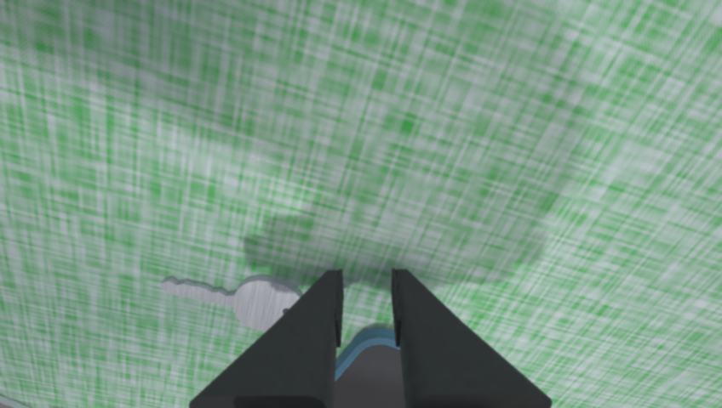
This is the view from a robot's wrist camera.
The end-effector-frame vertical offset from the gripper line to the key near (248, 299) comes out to 0.3 inches down.
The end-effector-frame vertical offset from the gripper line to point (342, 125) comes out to 2.2 inches up.
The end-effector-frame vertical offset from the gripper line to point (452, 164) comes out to 1.8 inches up.
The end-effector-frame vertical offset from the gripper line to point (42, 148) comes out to 2.0 inches up.
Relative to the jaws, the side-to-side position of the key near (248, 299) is 1.8 inches to the left.
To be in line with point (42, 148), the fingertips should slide 3.9 inches to the left.
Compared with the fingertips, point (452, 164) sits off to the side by 1.0 inches to the right.
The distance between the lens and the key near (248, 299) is 5.5 inches.
